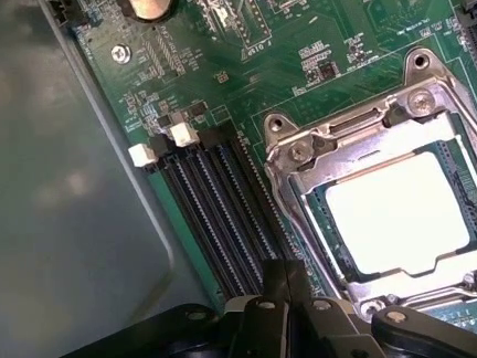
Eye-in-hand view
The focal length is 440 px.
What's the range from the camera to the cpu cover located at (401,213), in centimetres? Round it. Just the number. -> 16
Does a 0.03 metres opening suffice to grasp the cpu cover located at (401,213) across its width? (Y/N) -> N.
